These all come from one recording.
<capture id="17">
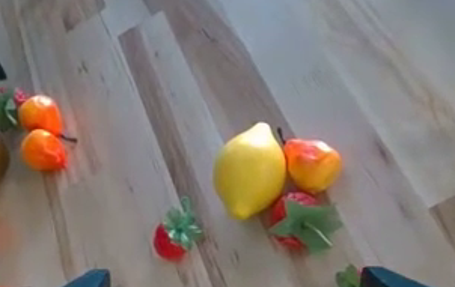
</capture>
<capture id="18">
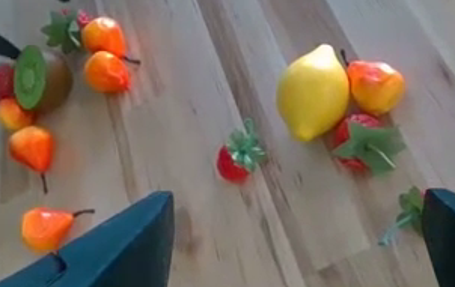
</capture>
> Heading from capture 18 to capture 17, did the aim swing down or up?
Up.
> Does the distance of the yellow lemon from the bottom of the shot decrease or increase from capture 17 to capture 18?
Increase.
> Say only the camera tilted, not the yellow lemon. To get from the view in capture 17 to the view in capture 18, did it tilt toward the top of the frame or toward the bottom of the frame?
Toward the bottom of the frame.
